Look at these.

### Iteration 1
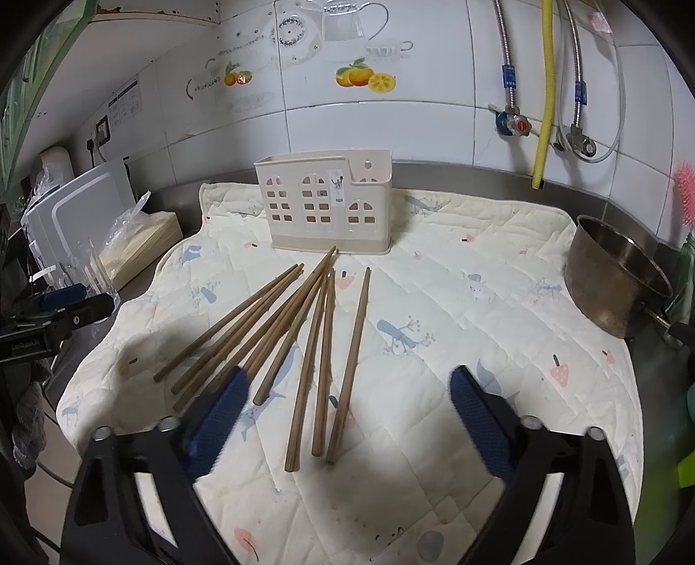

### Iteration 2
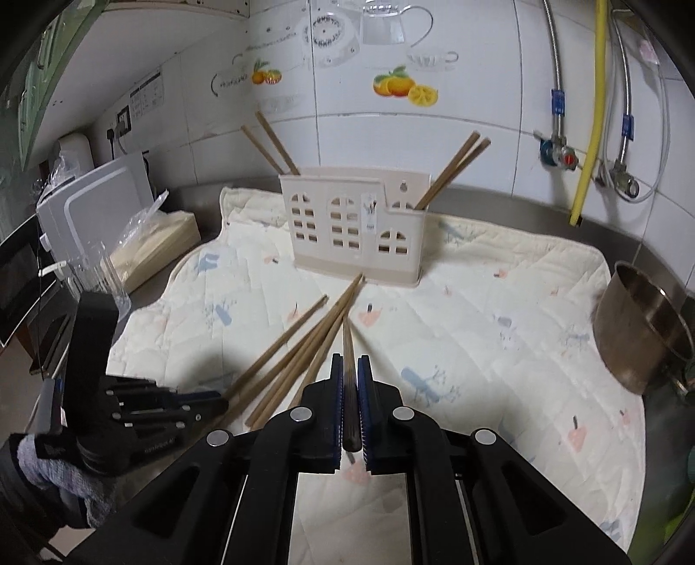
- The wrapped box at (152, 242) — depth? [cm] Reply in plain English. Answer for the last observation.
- The picture puts the wrapped box at (152, 242) at a depth of 43.0 centimetres.
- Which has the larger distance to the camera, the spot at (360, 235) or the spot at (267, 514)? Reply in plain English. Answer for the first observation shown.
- Comparing how far the spot at (360, 235) and the spot at (267, 514) are from the camera, the farther is the spot at (360, 235).
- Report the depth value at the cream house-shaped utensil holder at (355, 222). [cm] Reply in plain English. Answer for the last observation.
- The cream house-shaped utensil holder at (355, 222) appears at a camera distance of 31.9 centimetres.
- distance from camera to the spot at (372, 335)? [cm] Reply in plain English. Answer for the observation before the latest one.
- The spot at (372, 335) sits 25.9 centimetres from the camera.
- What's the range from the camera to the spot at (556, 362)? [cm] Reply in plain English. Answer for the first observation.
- The spot at (556, 362) lies at roughly 20.0 centimetres from the camera.
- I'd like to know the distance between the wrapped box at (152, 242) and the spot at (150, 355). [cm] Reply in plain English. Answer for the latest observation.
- distance from the wrapped box at (152, 242) to the spot at (150, 355) is roughly 28.7 centimetres
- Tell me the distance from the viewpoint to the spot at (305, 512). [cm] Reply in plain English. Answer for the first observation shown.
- The z-distance from the camera to the spot at (305, 512) is 13.3 centimetres.
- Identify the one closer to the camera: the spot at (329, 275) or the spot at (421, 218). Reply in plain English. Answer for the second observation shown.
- Comparing the spot at (329, 275) with the spot at (421, 218), the nearer to the camera is the spot at (421, 218).
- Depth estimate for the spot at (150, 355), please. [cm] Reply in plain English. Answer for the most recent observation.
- The spot at (150, 355) is at a depth of 26.4 centimetres.
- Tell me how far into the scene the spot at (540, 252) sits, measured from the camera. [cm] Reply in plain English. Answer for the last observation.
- The distance between the lens and the spot at (540, 252) is 34.5 centimetres.
